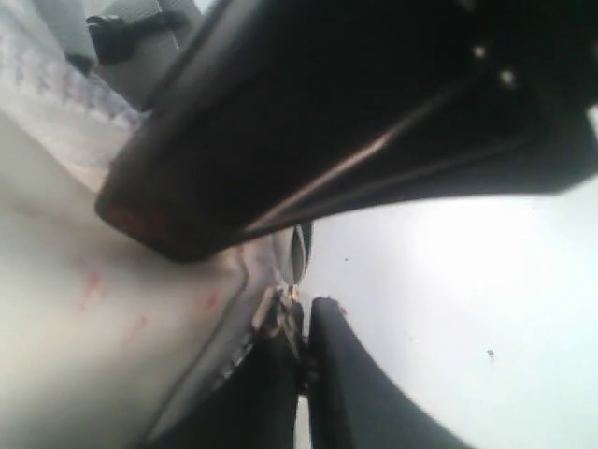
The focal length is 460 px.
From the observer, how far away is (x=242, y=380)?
7.9cm

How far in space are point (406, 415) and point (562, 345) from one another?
248 mm

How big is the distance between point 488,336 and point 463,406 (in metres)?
0.041

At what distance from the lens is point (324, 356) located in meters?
0.088

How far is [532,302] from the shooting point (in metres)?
0.274

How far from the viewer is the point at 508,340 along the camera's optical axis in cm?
26.0

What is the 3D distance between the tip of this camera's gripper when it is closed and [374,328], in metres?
0.128

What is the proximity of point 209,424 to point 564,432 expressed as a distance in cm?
25.7

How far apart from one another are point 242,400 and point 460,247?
227 millimetres

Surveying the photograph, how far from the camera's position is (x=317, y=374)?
3.48 inches

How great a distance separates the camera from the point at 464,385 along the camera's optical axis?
241mm

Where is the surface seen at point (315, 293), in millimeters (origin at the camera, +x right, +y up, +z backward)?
(9, -46, -235)

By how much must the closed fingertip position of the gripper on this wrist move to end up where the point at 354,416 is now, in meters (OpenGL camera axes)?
(0.007, 0.001, 0.052)

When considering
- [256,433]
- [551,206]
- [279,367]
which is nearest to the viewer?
[256,433]

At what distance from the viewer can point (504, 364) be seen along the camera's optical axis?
0.252m

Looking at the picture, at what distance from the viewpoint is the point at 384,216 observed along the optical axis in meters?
0.265

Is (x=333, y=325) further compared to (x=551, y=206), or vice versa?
(x=551, y=206)

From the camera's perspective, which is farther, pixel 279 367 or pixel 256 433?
pixel 279 367

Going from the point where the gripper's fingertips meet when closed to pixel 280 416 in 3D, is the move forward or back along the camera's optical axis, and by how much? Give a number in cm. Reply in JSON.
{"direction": "back", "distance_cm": 4.9}

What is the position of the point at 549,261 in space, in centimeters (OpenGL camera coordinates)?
(15.8, -3.6, -29.0)

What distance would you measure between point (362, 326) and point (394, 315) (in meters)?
0.020

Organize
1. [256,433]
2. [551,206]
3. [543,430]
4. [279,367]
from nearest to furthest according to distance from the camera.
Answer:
1. [256,433]
2. [279,367]
3. [543,430]
4. [551,206]

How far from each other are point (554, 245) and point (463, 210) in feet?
0.219

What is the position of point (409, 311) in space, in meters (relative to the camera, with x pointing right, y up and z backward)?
(0.060, -0.057, -0.247)

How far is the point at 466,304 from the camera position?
0.851ft
